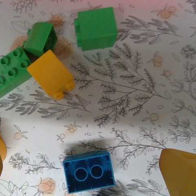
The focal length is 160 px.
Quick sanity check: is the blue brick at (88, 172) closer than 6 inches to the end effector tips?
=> Yes.
